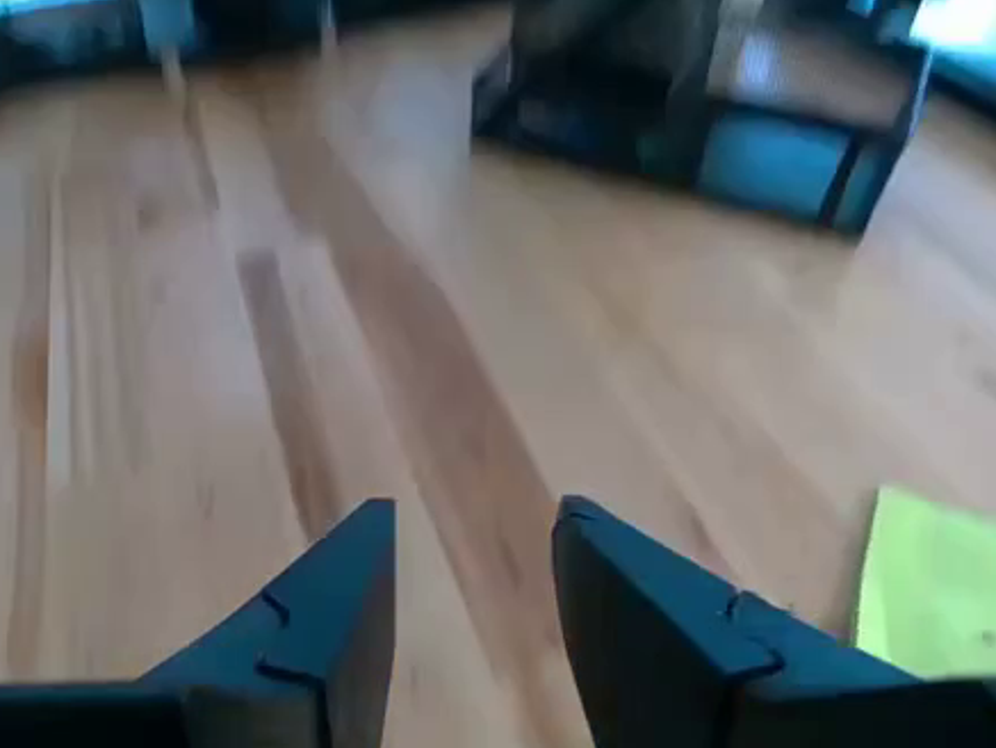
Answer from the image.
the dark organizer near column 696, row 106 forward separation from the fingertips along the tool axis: 307mm.
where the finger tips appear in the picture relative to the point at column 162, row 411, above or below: Below.
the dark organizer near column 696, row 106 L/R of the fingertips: Right.
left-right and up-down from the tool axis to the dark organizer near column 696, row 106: 131mm right; 65mm up.
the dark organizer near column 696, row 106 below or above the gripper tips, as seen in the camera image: Above.
